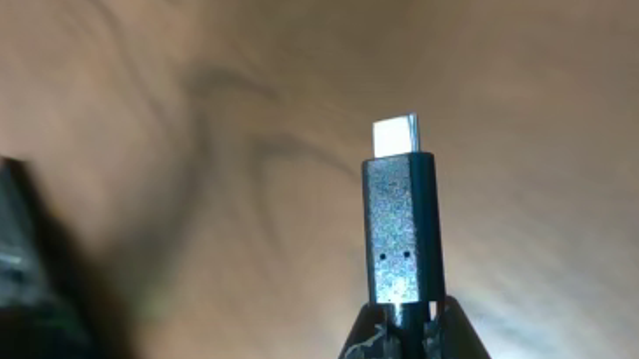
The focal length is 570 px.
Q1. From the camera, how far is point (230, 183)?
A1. 0.376 meters

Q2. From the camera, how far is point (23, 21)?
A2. 0.616 meters

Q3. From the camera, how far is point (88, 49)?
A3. 0.523 meters

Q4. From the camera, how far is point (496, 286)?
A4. 0.254 meters

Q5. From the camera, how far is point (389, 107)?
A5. 0.311 meters

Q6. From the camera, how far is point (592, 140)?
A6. 0.239 meters

